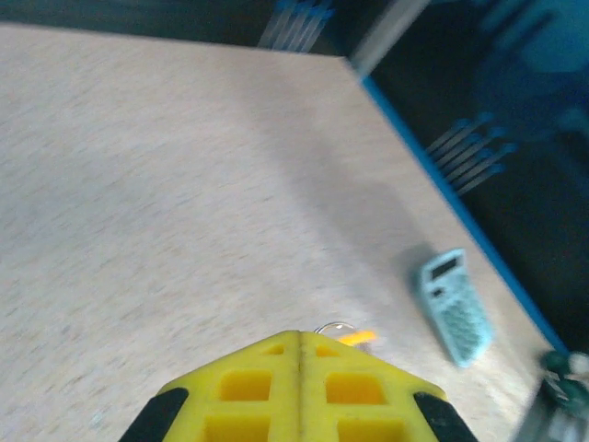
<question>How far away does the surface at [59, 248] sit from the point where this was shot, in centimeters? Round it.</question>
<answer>About 30 centimeters.</answer>
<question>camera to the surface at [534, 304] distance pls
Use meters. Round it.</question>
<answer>About 0.68 meters.</answer>
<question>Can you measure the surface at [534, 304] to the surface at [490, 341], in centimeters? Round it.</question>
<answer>It comes to 24 centimeters.</answer>
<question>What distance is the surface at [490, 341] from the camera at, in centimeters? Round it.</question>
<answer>Maybe 52 centimeters.</answer>
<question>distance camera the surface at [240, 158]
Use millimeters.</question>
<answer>469 millimeters or so.</answer>
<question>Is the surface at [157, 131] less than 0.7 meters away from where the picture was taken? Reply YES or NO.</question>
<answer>YES</answer>
